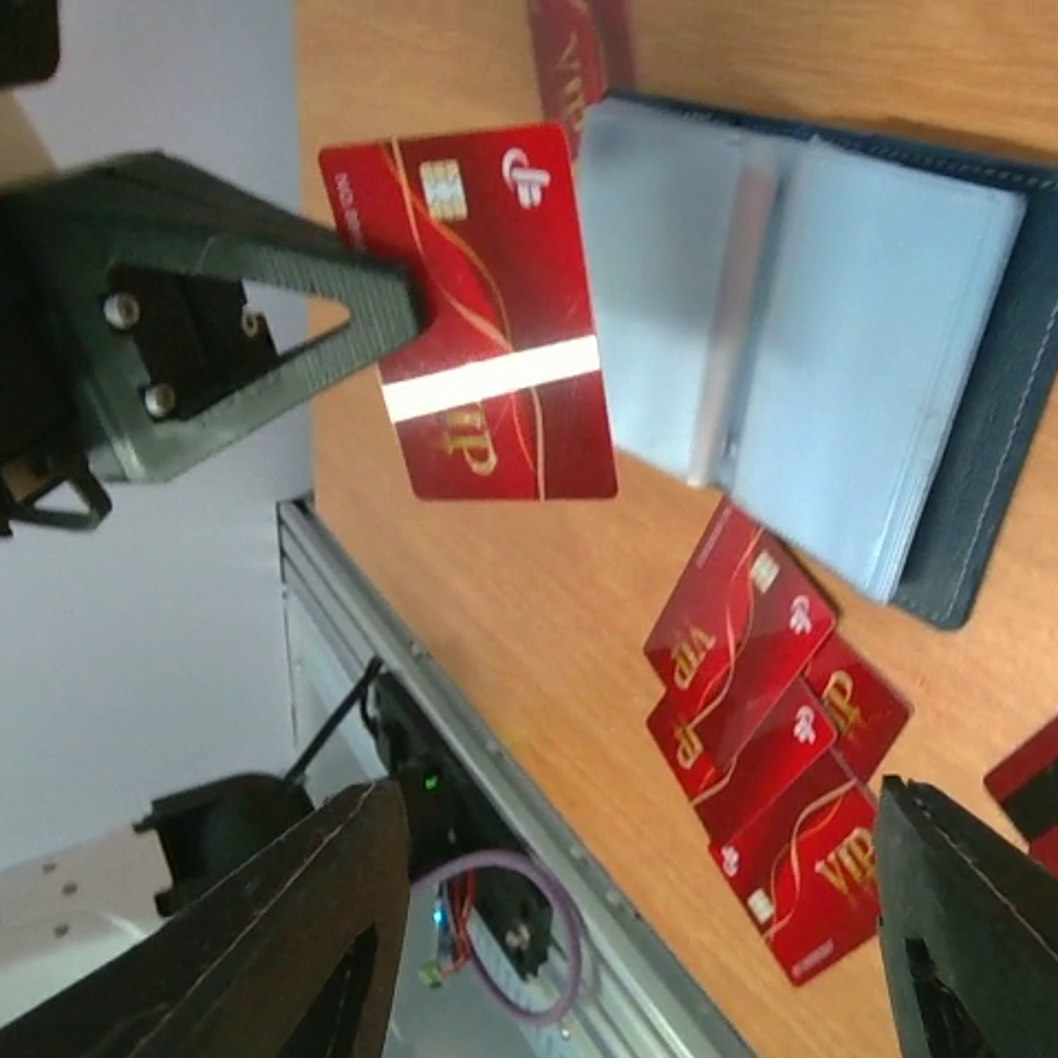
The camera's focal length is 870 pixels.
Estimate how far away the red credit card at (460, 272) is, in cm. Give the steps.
Real span ≈ 8.1 cm
Endpoints: (441, 138), (494, 498)
Apparent span = √((494 - 441)² + (498 - 138)²) = 364 px
Distance = focal length · real span / apparent span = 870 · 8.1 / 364 = 19.4 cm
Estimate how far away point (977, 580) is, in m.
0.199
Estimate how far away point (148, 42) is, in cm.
50.1
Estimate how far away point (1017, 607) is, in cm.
19.4
